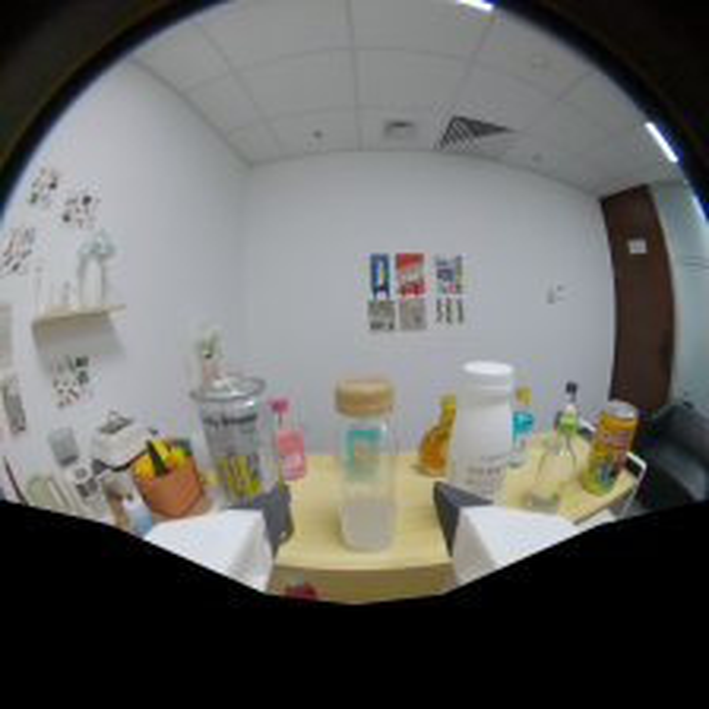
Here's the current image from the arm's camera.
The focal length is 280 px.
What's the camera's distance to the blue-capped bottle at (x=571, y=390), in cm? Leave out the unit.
27.2

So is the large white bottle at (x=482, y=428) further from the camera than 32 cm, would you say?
No.

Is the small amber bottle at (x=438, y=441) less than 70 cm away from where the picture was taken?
Yes.

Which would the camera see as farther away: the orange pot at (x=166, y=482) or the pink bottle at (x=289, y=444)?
orange pot

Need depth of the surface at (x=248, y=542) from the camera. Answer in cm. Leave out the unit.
7.2

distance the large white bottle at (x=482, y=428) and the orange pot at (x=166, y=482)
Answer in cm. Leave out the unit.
72.8

